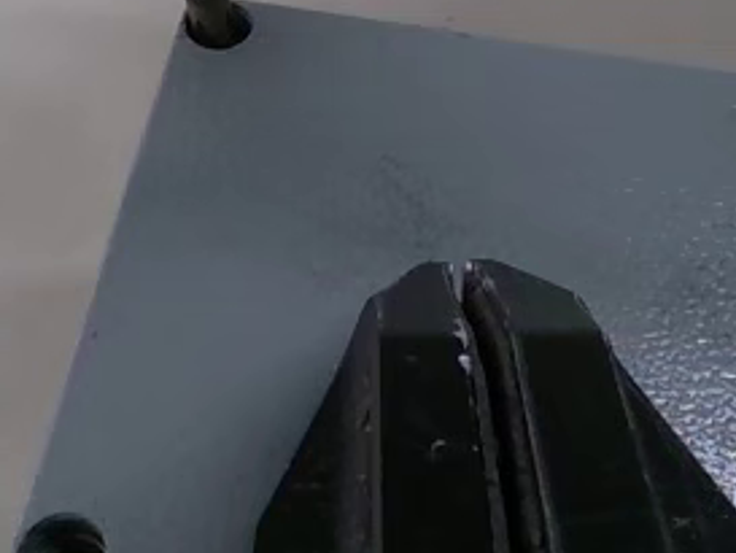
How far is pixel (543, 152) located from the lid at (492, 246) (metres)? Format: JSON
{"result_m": 0.014}
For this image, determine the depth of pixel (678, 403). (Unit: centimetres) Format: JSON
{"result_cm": 10.1}
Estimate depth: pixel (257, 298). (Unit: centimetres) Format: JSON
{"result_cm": 10.4}
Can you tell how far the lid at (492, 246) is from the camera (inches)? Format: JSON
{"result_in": 4.3}
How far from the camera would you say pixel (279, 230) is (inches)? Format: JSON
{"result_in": 4.2}
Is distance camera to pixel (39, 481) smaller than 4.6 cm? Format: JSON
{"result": false}
